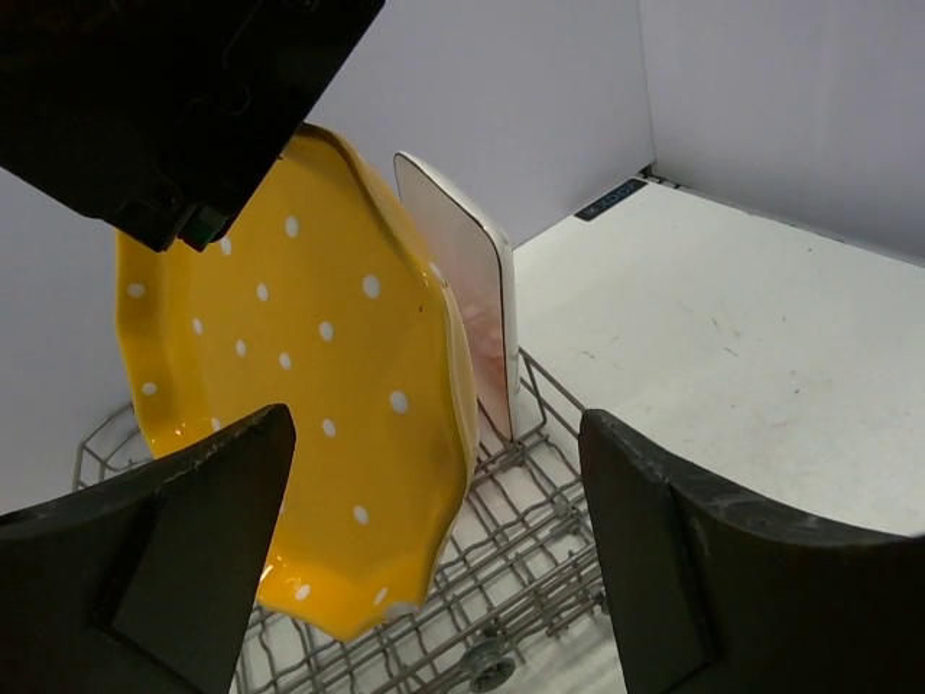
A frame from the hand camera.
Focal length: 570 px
How far is it, along the gripper's heading, from the fingertips to the yellow scalloped plate at pixel x=320, y=310?
=> Approximately 5.1 cm
does the tool need to go right to center on the yellow scalloped plate at pixel x=320, y=310
Return a boolean.
=> False
